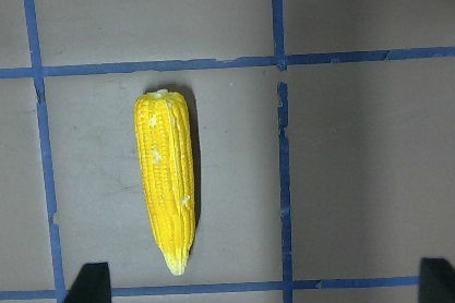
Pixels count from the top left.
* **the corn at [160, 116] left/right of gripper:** left
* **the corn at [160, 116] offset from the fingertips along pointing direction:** 29.7 cm
